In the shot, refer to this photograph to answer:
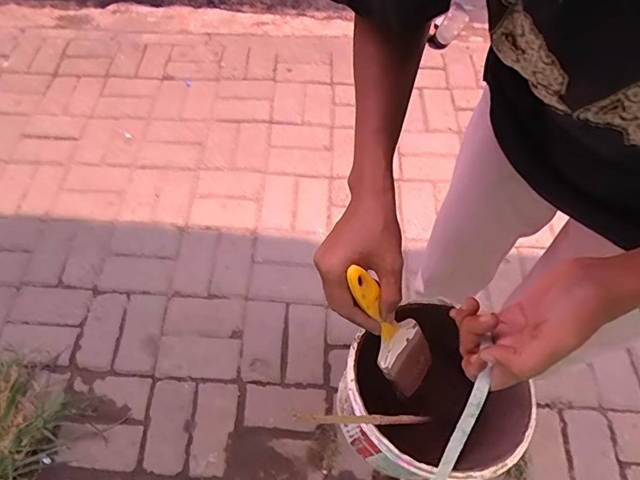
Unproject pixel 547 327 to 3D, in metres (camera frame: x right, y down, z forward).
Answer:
(0.149, 0.058, 0.299)

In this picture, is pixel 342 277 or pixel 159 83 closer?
pixel 342 277

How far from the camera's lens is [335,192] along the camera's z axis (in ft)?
4.558

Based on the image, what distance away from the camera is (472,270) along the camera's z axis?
0.673m

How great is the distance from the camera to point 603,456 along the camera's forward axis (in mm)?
1021

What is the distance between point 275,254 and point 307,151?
0.419 metres

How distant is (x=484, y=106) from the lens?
0.565 metres

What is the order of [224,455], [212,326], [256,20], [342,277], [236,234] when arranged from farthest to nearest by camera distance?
[256,20]
[236,234]
[212,326]
[224,455]
[342,277]

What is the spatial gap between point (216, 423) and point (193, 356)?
0.174 meters

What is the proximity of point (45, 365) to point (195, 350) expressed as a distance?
0.380 m

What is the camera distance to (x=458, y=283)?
2.212ft

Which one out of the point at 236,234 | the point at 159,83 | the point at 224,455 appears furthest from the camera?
the point at 159,83

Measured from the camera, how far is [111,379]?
102.3cm

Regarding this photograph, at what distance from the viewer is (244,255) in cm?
121.9

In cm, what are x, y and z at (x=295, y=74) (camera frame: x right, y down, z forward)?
(-9.9, -64.5, 166.3)

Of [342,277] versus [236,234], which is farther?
[236,234]

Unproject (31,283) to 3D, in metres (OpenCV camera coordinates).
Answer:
(-0.834, 0.125, 1.157)

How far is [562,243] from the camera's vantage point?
0.627m

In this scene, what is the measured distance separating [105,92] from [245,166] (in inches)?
26.69

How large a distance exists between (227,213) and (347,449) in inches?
28.51

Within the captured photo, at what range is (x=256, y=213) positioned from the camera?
51.04 inches

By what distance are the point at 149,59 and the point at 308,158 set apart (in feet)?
2.880

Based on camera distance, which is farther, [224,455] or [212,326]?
[212,326]
